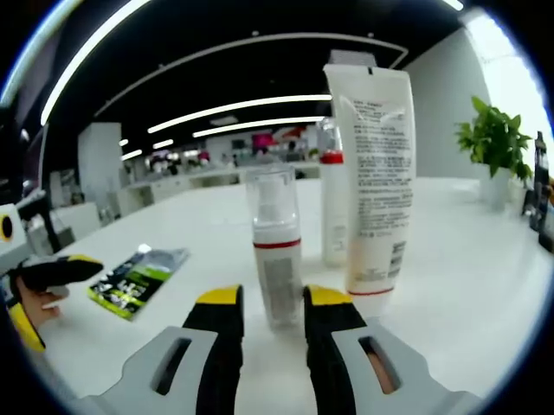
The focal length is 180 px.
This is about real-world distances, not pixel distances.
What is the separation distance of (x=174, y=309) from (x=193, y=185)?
105.45 inches

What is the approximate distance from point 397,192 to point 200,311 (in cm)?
11.8

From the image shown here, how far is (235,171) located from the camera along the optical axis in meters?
2.380

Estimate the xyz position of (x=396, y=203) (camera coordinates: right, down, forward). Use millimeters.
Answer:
(69, -2, 88)

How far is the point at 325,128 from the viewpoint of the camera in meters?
0.174

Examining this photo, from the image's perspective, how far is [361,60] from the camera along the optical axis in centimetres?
187.4

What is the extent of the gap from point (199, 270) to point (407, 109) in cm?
26.7

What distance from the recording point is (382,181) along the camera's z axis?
8.6cm

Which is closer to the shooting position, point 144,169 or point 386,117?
point 386,117

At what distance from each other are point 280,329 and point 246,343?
0.100ft

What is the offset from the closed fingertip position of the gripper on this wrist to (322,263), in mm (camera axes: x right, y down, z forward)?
(46, 14, 84)

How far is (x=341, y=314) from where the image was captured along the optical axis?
0.234ft

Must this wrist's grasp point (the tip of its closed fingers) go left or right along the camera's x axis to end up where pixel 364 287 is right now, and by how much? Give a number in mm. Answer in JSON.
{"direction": "right", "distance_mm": 49}

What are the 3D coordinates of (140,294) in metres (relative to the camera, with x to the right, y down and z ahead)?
(-0.159, 0.104, 0.154)

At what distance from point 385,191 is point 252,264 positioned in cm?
18.6

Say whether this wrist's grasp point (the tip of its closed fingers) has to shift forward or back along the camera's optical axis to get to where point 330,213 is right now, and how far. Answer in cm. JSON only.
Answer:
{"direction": "forward", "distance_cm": 5.7}

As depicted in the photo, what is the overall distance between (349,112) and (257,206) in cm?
7.2

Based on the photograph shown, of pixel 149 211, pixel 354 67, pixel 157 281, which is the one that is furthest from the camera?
pixel 149 211

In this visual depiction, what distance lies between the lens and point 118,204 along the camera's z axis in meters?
2.263

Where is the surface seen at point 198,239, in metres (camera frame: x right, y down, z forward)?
(-0.142, 0.061, 0.316)

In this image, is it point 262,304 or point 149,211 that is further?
point 149,211

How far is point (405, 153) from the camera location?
0.269 feet

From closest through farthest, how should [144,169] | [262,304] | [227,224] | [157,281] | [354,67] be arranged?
1. [354,67]
2. [262,304]
3. [157,281]
4. [227,224]
5. [144,169]

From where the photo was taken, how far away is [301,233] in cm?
31.1

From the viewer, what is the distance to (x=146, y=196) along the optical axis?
8.430 ft

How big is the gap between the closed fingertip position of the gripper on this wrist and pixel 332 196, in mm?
95

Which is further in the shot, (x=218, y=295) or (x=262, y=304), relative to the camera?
(x=262, y=304)
